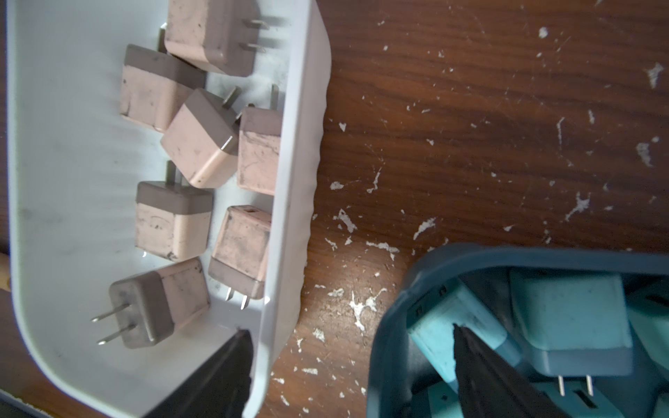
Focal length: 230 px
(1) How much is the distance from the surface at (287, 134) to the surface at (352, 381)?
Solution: About 16.4 centimetres.
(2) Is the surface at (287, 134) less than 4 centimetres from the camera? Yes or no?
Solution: No.
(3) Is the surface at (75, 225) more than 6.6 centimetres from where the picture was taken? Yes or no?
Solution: Yes.
